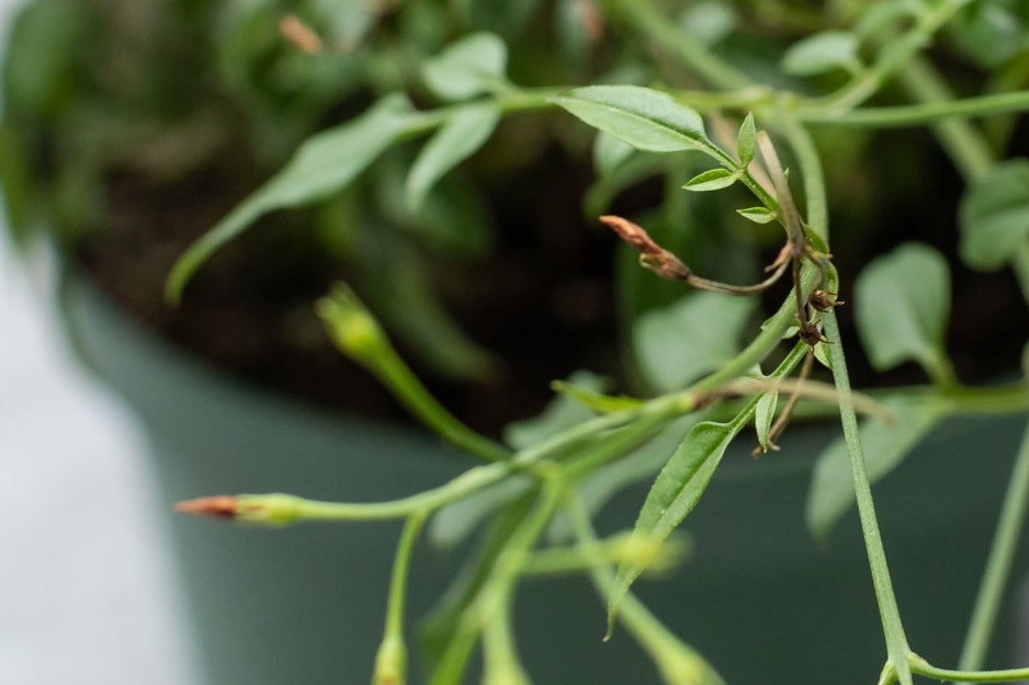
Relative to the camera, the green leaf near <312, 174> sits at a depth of 31.4 cm.
